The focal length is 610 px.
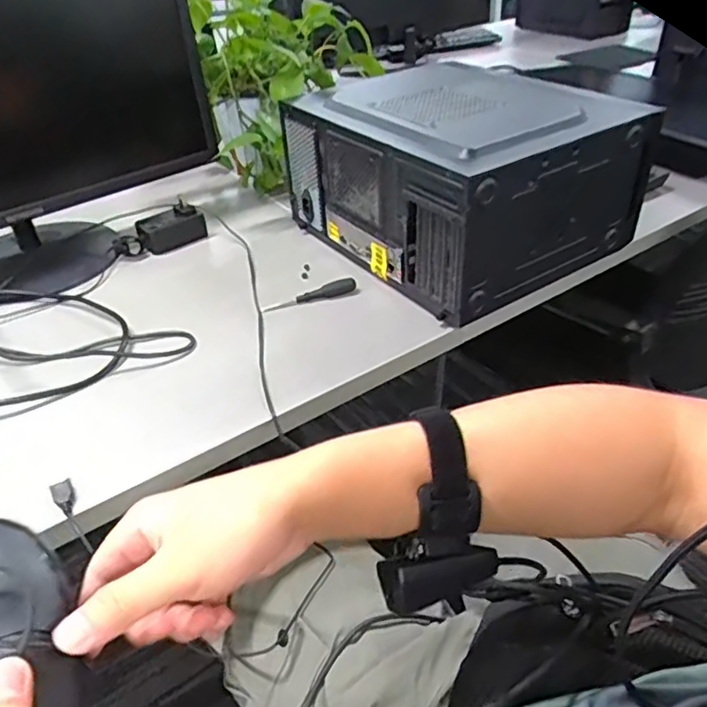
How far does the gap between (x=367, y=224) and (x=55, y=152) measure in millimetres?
512

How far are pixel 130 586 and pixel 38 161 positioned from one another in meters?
0.81

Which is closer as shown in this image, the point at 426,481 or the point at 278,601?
the point at 426,481

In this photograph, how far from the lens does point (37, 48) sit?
31.86 inches

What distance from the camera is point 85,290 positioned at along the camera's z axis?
75.9cm

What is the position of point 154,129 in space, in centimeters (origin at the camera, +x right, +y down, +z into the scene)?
(-28.1, -31.6, 85.5)

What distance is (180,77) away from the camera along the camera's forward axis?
2.635 ft

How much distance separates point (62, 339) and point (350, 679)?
0.46 meters

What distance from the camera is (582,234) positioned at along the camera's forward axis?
2.326 feet

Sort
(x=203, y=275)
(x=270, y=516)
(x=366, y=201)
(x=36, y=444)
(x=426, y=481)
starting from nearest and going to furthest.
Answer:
(x=270, y=516) < (x=426, y=481) < (x=36, y=444) < (x=366, y=201) < (x=203, y=275)

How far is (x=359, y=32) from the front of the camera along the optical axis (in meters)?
0.91

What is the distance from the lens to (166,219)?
82.5 cm

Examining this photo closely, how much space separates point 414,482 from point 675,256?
66.3cm

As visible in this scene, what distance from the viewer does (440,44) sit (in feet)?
5.34

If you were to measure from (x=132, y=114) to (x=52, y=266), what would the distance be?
0.24 metres

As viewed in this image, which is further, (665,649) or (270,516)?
(665,649)

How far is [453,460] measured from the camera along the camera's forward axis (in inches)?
13.42

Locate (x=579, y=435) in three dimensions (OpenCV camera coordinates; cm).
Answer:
(12.7, 4.6, 34.0)

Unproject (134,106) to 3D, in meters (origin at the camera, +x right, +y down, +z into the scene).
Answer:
(-0.305, -0.343, 0.841)

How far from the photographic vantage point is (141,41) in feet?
2.57

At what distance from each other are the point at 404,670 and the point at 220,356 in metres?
0.34

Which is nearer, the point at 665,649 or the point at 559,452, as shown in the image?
the point at 559,452

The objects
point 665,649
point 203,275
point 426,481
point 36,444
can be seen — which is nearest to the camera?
point 426,481
